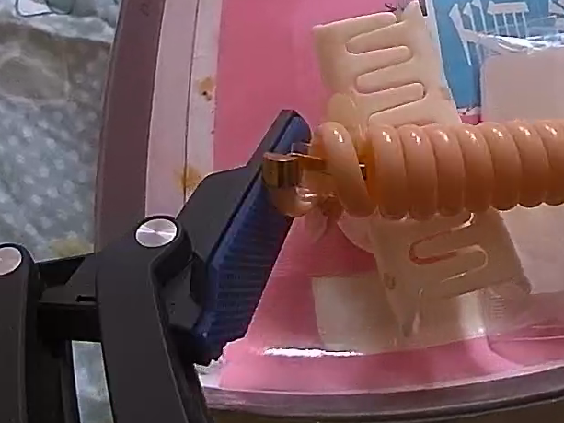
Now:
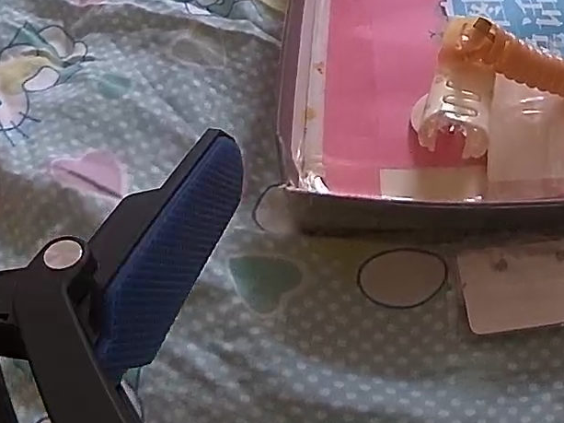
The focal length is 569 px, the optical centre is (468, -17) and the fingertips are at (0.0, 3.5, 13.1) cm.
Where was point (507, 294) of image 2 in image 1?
out of view
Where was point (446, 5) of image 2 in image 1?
out of view
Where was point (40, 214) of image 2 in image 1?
out of view
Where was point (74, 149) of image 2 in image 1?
out of view
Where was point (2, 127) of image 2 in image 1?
out of view
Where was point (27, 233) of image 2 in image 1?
out of view
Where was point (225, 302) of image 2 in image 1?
out of view
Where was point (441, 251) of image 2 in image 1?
[428, 419]
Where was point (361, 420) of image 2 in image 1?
out of view
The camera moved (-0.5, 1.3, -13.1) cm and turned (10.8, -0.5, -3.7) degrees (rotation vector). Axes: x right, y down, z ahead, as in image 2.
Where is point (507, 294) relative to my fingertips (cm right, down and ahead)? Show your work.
In image 1: out of view, so can't triangulate
Depth ≈ 20.1 cm
Right of the camera ≈ 1.6 cm
Down from the camera ≈ 12.3 cm
Offset = (right, down, depth) - fingertips = (1.6, 12.3, 20.1) - (0.0, 3.5, 13.1) = (1.6, 8.8, 7.0) cm
Is that point where the fingertips would close? no
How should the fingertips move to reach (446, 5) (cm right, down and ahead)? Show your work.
In image 1: out of view, so can't triangulate
Depth ≈ 32.5 cm
Right of the camera = (x - centre x) * depth / focal length = (446 - 468) * 32.5 / 569 = -1.3 cm
Down from the camera = (y - centre y) * depth / focal length = (5 - (-17)) * 32.5 / 569 = 1.3 cm
Offset = (right, down, depth) - fingertips = (-1.3, 1.3, 32.5) - (0.0, 3.5, 13.1) = (-1.3, -2.2, 19.4) cm
Is that point where the fingertips would close? no
